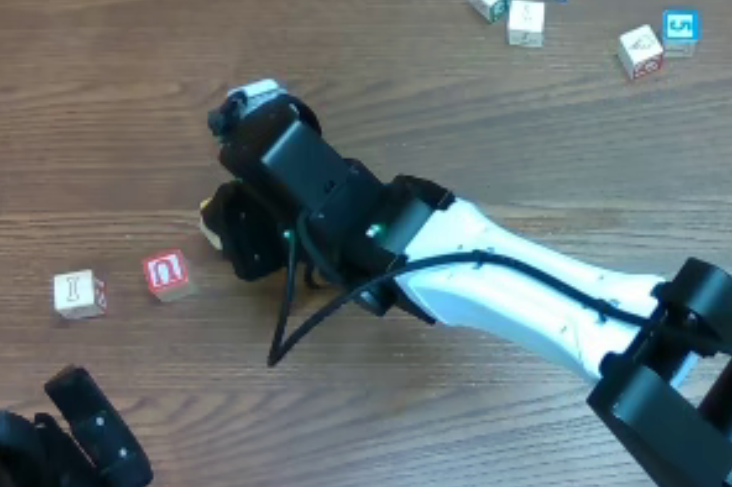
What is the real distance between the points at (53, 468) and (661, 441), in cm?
28.1
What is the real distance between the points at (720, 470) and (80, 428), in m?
0.31
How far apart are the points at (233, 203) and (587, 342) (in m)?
0.35
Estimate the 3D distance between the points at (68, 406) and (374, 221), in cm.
21.7
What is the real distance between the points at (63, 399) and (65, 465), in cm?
3.4
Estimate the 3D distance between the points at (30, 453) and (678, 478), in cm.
29.9
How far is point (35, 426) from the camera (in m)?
0.51
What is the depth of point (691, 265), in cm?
54.9
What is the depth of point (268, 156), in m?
0.68
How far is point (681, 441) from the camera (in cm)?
52.5
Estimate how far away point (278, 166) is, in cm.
68.4
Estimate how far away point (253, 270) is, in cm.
81.3
